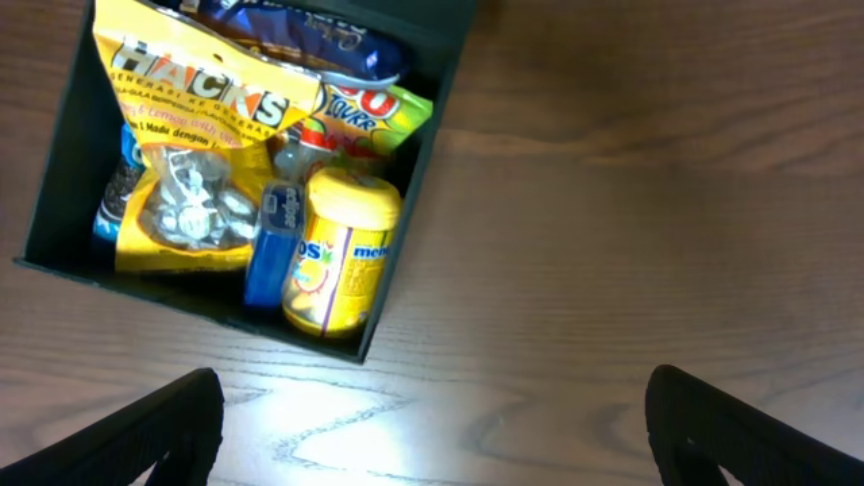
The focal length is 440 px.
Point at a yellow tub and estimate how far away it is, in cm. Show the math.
Pixel: (348, 250)
Endpoints: (322, 336), (358, 174)
Span in pixels = √((358 − 322)² + (336 − 174)²) = 166 px
Actual span ≈ 9.6 cm
Distance = focal length × actual span / span in pixels = 440 × 9.6 / 166 = 25.4 cm
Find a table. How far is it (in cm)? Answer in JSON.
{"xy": [648, 203], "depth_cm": 32.5}
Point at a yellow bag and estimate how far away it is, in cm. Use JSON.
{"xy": [189, 100], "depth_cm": 24.3}
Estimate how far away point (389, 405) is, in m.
0.328
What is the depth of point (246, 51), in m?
0.240
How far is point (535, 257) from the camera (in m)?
0.325
